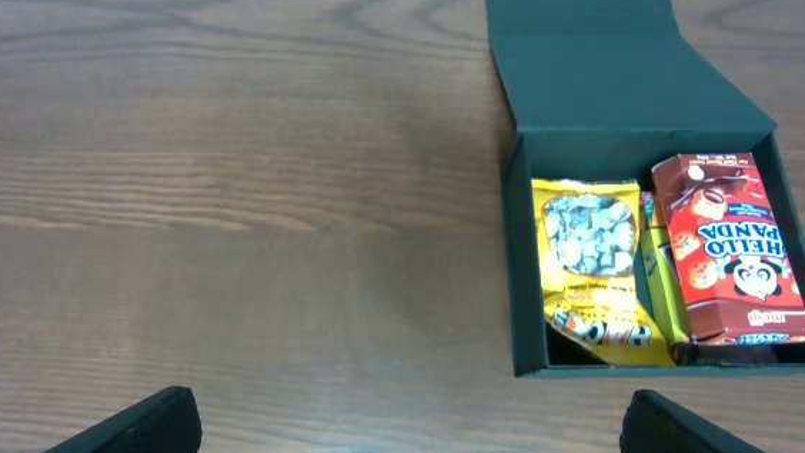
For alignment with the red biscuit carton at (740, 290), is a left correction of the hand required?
No.
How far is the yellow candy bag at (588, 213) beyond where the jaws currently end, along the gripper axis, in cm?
Roughly 28.6 cm.
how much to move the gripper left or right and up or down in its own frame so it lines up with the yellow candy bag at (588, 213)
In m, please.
0.150 m to the right / 0.068 m down.
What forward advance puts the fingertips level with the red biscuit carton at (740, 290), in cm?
Roughly 19.9 cm.
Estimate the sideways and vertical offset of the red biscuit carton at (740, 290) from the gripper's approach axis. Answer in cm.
22.7 cm to the right / 9.0 cm down.
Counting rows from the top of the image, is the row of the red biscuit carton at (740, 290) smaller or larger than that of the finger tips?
Smaller.
